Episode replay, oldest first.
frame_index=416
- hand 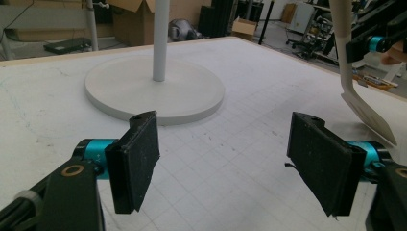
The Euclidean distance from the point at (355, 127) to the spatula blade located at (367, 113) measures 4.1 cm.
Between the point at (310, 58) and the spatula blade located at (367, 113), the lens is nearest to the spatula blade located at (367, 113).
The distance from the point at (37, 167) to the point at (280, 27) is 508.2 cm.
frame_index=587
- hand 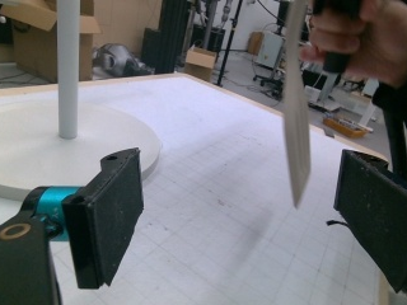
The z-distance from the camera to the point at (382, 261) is 7.6 cm.
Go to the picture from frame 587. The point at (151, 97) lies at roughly 53.2 cm from the camera.
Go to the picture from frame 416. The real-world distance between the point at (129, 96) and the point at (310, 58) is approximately 350.0 cm.
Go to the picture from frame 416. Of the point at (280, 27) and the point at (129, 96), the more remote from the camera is the point at (280, 27).
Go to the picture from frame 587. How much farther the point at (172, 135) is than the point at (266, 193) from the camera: 7.7 cm.
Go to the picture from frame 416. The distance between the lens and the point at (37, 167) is 17.9 cm.
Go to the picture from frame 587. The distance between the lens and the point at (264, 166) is 38.8 cm.
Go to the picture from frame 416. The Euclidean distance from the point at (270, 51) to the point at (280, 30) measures 433.8 cm.
